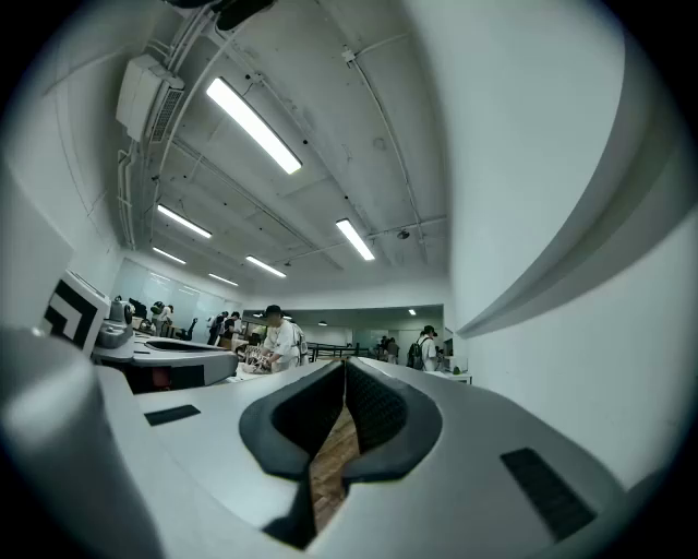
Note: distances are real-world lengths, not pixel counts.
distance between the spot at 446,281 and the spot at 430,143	2.81 metres
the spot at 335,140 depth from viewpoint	1.59 metres
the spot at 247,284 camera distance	6.07 metres
